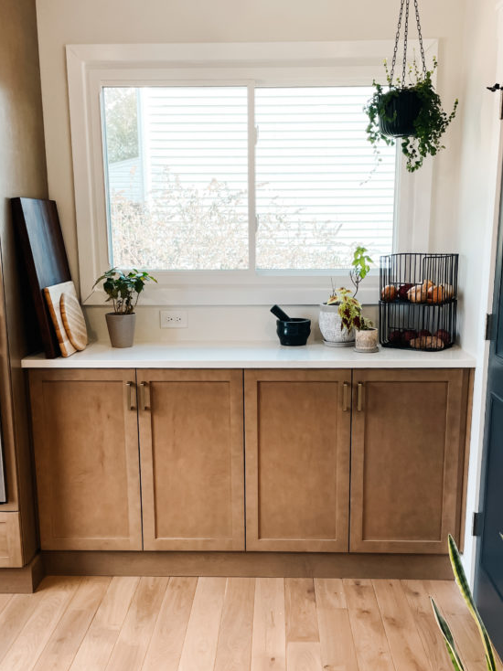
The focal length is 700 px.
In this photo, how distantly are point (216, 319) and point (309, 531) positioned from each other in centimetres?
103

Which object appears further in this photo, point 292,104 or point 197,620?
point 292,104

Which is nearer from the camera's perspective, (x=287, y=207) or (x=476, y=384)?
(x=476, y=384)

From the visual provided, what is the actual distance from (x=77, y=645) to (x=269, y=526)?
876mm

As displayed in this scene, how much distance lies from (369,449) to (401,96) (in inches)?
53.4

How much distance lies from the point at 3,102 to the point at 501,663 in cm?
266

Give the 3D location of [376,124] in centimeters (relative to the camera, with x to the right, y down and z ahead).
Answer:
(50, -83, 287)

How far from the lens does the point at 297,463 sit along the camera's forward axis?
281cm

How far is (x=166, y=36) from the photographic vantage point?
304 cm

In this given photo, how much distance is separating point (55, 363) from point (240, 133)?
1261 millimetres

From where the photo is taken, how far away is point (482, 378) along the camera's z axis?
261 centimetres

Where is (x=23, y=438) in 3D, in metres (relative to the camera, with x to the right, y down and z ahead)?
(-0.90, 0.41, 2.77)

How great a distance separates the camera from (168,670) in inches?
89.3

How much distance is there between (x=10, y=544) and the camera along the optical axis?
8.92 feet

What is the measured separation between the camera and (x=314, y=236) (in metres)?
3.17

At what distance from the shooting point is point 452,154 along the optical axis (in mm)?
3022

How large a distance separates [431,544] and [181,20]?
240 centimetres

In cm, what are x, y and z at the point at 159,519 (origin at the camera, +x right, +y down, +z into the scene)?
(-38, 76, 287)

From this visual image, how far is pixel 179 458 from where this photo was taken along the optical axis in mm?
2831

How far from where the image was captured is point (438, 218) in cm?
308

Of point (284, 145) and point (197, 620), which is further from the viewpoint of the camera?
point (284, 145)
